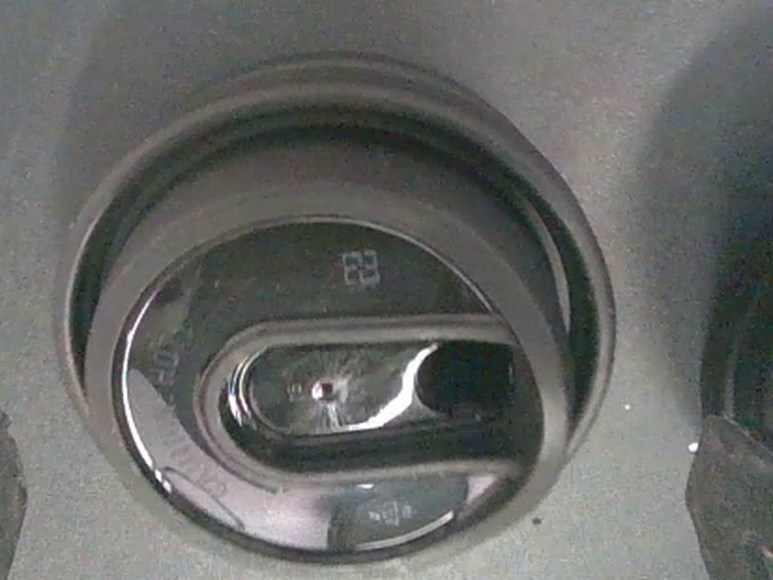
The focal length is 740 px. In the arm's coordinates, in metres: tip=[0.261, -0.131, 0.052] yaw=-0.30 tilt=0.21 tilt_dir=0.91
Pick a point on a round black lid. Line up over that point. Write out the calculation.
Round black lid: pixel (334, 362)
Going straight down, the gripper lands at: (347, 399)
Offset right in the image ≈ -0.002 m
Offset up in the image ≈ 0.007 m
Image right, in the arm's axes = (cos(yaw), sin(yaw)) = (cos(-0.30), sin(-0.30)) = (0.955, -0.296)
Image up, in the arm's axes = (-sin(yaw), cos(yaw)) = (0.296, 0.955)
Move = offset right · image right + offset up · image up = -0.002 · (0.955, -0.296) + 0.007 · (0.296, 0.955) = (0.000, 0.007) m
Target = tip + move = (0.261, -0.131) + (0.000, 0.007) = (0.261, -0.124) m
Distance to move = √(0.000² + 0.007²) = 0.007 m
Lined up before moving (within 0.02 m)? 0.007 < 0.02, so yes
